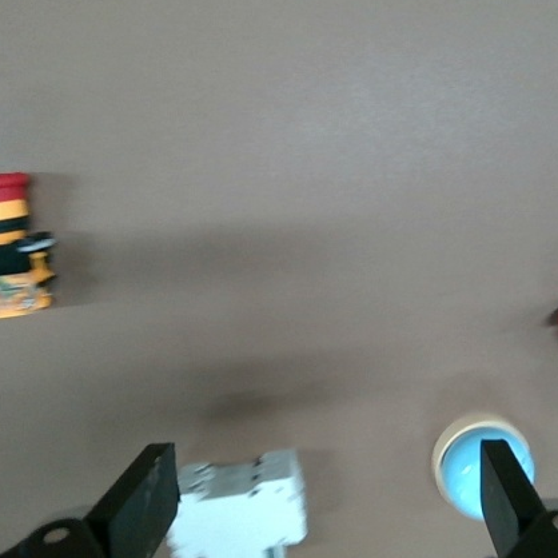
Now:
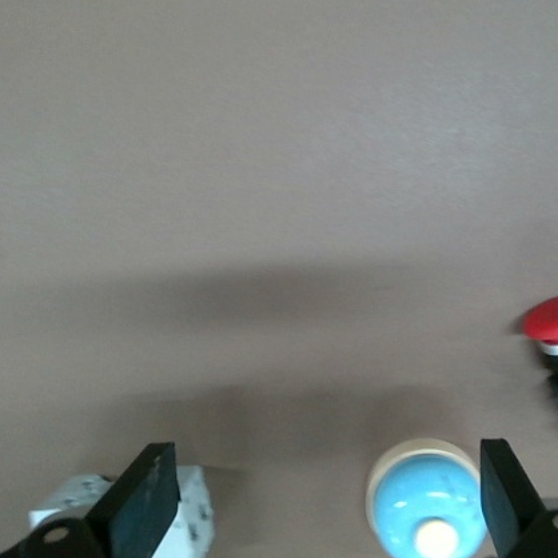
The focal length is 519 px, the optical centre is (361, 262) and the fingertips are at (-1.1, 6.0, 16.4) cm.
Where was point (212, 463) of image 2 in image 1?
[305, 446]
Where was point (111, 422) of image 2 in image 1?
[213, 417]
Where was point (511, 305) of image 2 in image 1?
[545, 302]
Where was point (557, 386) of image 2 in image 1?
out of view
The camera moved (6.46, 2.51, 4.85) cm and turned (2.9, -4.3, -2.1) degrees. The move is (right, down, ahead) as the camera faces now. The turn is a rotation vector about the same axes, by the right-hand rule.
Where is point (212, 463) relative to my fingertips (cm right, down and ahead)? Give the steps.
Match in image 1: (305, 446)
Lens distortion: small
Without the rotation = (305, 446) rotated by (-2.9, 4.3, 2.1) degrees = (336, 473)
Disparity in x = 336 - 212 = 124 px
Pixels from centre = 336 - 361 = -25 px
Depth = (focal length × move right - pixels from centre × move ahead) / disparity = (519 × 6.46 - (-25) × 4.85) / 124 = (3352.74 - (-121.25)) / 124 = 3473.99 / 124 = 28.0 cm
Right of the camera ≈ -8.1 cm
Down from the camera ≈ 11.0 cm
From the fingertips = (right, down, depth) - fingertips = (-8.1, 11.0, 28.0) - (-1.1, 6.0, 16.4) = (-7.0, 5.0, 11.6) cm
Between the fingers? no
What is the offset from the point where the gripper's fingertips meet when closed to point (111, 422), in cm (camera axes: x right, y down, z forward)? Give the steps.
Match in image 1: (213, 417)
Lens distortion: small
Without the rotation = (213, 417) rotated by (-2.9, 4.3, 2.1) degrees = (246, 438)
Disparity in x = 246 - 111 = 135 px
Pixels from centre = 246 - 361 = -115 px
Depth = (focal length × move right - pixels from centre × move ahead) / disparity = (519 × 6.46 - (-115) × 4.85) / 135 = (3352.74 - (-557.75)) / 135 = 3910.49 / 135 = 29.0 cm
Right of the camera ≈ -14.2 cm
Down from the camera ≈ 9.0 cm
From the fingertips = (right, down, depth) - fingertips = (-14.2, 9.0, 29.0) - (-1.1, 6.0, 16.4) = (-13.1, 3.0, 12.6) cm
Between the fingers? no
